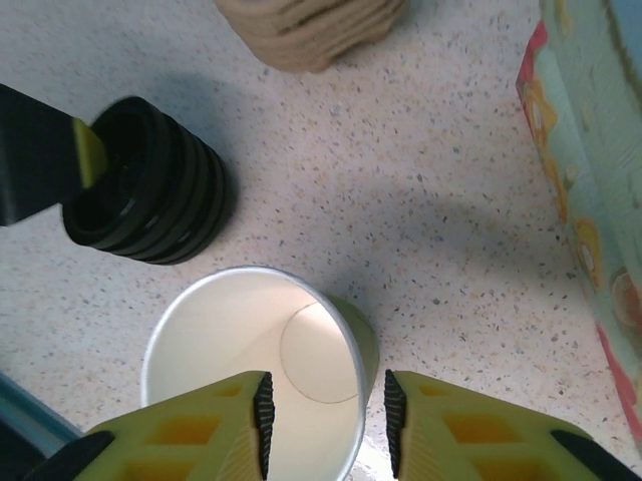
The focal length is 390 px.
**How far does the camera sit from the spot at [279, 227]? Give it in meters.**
Maybe 0.262 meters.

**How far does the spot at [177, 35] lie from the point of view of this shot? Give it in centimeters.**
31.0 centimeters, roughly.

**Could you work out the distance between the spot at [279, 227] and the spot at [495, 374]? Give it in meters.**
Best guess: 0.155 meters.

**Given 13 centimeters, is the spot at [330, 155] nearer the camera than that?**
no

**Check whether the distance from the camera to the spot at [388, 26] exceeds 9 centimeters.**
yes

